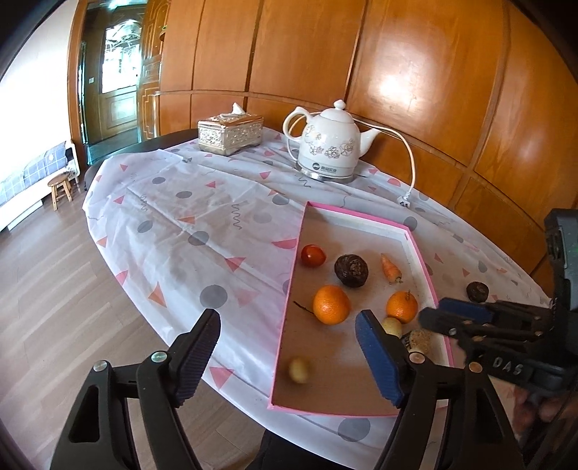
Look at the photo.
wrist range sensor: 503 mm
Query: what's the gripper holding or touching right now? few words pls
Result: Nothing that I can see
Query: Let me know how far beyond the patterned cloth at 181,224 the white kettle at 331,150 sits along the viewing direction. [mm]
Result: Approximately 139 millimetres
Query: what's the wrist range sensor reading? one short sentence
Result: The wrist range sensor reads 503 mm.
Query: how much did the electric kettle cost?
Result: I can't tell the kettle's price from a photo.
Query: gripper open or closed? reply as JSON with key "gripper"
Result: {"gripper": "open"}
